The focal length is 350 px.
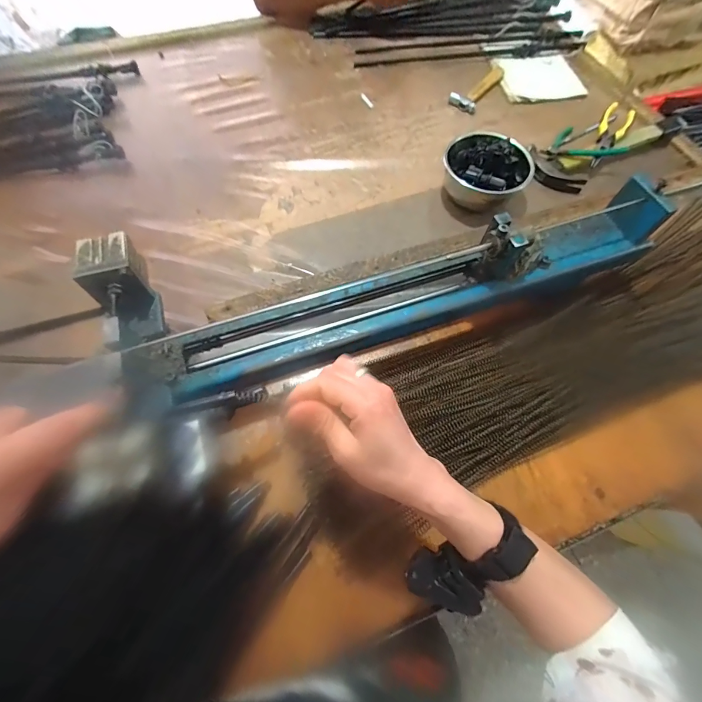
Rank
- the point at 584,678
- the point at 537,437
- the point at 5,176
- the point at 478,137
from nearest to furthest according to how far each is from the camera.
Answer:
the point at 584,678 → the point at 537,437 → the point at 478,137 → the point at 5,176

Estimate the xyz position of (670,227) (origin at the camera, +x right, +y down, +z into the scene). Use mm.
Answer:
(565, -216, 617)

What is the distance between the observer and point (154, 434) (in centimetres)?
32.7

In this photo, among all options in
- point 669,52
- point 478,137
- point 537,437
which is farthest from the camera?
point 669,52

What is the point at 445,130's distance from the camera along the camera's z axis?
2.403ft

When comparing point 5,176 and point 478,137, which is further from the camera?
point 5,176

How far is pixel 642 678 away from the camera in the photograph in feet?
0.758

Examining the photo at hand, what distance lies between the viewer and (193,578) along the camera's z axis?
342 millimetres

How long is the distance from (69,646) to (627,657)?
0.418m

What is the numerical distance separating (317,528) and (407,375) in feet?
0.718

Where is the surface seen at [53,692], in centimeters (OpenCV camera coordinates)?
(-22.7, 26.1, 26.0)

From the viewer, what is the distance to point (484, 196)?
60.0 centimetres

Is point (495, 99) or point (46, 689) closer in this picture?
point (46, 689)

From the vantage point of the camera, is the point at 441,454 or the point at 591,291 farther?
the point at 591,291

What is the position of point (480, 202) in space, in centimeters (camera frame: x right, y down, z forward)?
(22.5, -25.6, 60.3)

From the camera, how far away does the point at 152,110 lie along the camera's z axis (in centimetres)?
71.0

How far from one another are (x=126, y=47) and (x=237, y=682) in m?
0.988

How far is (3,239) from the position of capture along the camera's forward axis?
0.701 meters

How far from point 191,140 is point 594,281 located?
2.787 feet

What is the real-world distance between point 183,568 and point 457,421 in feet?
1.121

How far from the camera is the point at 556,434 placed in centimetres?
44.5

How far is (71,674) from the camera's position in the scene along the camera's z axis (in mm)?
270

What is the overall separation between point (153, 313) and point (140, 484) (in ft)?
0.613
